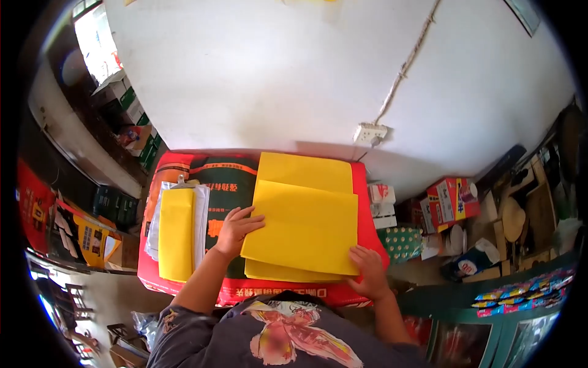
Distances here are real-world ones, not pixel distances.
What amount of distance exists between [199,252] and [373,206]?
0.83 m

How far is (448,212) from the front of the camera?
1035mm

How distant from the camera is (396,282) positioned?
1.40 meters

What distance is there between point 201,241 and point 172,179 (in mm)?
276

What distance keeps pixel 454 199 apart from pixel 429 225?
0.33 m

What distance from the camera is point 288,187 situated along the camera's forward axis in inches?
22.63

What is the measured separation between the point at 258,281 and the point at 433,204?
4.321 feet

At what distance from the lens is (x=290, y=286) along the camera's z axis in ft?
1.74

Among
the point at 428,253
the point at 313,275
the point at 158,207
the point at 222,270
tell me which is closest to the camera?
the point at 222,270

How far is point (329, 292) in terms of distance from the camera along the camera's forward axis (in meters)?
0.55

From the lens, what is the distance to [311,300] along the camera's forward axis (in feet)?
1.53

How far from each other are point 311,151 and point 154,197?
0.67m

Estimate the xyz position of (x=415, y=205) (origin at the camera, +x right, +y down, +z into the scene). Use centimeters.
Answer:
(93.6, 22.3, 138.3)

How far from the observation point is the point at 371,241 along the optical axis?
57.9 centimetres

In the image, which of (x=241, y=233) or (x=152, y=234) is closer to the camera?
(x=241, y=233)

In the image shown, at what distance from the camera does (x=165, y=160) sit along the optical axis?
0.63 metres

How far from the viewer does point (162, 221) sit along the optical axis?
500mm

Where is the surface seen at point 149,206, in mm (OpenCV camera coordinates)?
(-612, 109, 554)

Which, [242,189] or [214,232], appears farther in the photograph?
[242,189]

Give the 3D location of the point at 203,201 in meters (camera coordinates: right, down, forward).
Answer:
(-0.352, 0.079, 0.588)

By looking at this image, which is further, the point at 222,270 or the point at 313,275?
the point at 313,275

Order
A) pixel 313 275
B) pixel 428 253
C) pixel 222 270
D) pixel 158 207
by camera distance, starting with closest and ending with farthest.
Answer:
1. pixel 222 270
2. pixel 313 275
3. pixel 158 207
4. pixel 428 253

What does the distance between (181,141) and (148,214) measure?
0.32 m
